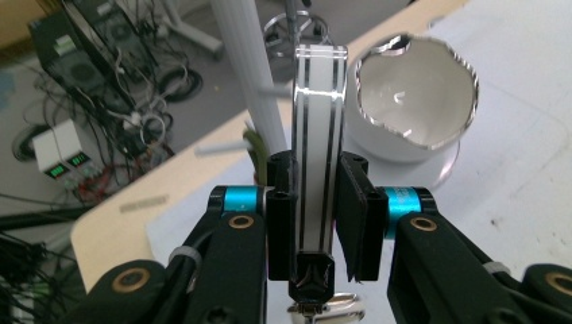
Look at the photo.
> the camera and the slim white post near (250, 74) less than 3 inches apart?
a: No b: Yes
a
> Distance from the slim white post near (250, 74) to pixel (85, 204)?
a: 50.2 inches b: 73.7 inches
a
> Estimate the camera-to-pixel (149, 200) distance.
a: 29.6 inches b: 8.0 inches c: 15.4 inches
c
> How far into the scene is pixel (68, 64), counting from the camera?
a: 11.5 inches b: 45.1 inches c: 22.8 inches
b
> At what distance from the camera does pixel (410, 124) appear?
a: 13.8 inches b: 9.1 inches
a
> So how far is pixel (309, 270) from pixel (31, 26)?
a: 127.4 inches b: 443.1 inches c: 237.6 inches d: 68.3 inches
d
